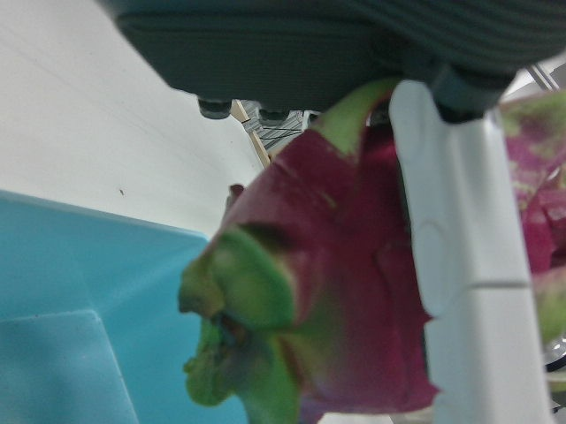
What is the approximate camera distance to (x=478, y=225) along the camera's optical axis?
0.070 meters

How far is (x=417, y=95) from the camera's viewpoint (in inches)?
3.06

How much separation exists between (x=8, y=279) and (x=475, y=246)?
22.3 cm

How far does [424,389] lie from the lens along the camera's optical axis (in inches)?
3.68

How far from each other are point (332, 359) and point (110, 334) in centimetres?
25.6

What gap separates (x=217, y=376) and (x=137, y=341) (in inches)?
8.39

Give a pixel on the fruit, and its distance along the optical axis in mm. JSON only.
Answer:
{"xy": [336, 291], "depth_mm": 93}

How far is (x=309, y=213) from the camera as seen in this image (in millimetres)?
94

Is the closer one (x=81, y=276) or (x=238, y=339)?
(x=238, y=339)

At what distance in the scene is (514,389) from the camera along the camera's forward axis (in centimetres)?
6.6

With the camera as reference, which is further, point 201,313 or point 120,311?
point 120,311

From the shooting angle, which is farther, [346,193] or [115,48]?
[115,48]

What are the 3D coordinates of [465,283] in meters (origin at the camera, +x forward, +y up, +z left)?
(0.070, -0.012, -0.031)

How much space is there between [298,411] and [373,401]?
0.020 meters

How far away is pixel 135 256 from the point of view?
0.876 feet

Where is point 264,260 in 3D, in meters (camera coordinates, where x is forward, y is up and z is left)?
(0.092, -0.011, 0.004)

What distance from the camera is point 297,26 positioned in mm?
80

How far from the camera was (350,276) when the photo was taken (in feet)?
0.302
